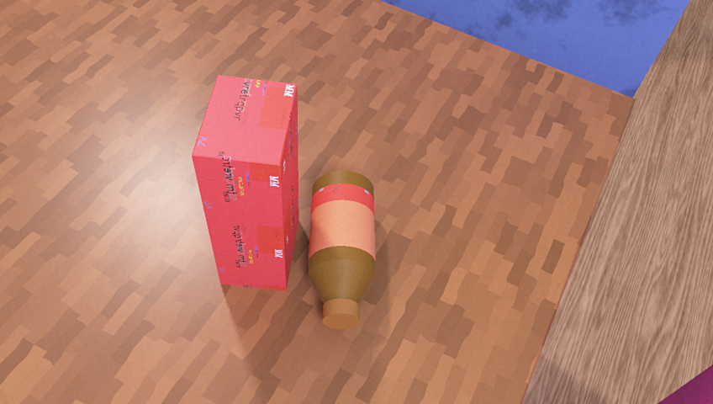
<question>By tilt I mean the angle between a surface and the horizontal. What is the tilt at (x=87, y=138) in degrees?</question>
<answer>0 degrees</answer>
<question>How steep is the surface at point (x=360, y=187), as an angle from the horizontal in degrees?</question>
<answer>30 degrees</answer>
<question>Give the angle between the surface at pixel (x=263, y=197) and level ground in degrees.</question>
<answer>90 degrees</answer>
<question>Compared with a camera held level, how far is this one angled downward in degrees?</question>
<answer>54 degrees</answer>
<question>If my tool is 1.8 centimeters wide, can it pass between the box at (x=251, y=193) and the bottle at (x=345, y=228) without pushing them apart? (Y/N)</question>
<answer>N</answer>
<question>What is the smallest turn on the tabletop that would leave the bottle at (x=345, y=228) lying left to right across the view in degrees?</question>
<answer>90 degrees</answer>
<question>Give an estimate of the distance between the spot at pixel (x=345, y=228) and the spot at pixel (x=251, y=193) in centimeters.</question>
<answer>11.3 centimeters</answer>
